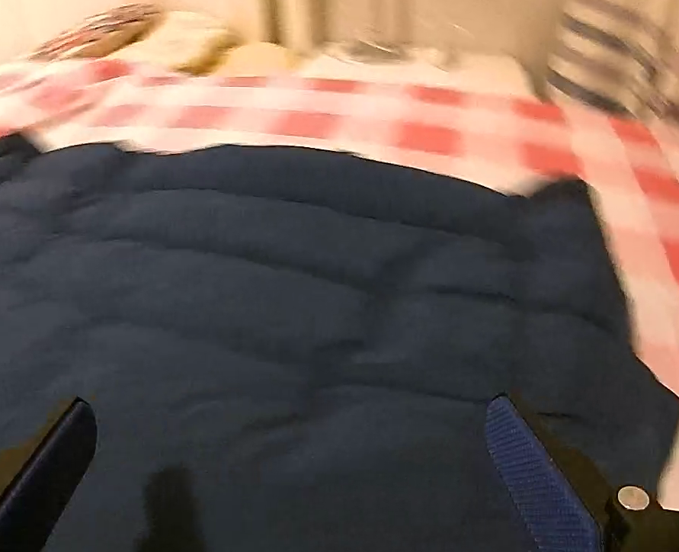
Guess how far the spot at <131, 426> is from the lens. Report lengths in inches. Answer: 5.8 in
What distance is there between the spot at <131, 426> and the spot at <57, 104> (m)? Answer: 0.501 m
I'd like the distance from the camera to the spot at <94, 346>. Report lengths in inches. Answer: 6.7 in
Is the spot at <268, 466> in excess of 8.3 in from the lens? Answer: no
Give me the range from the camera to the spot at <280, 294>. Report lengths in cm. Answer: 19.1 cm
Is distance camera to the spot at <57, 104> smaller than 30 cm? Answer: no
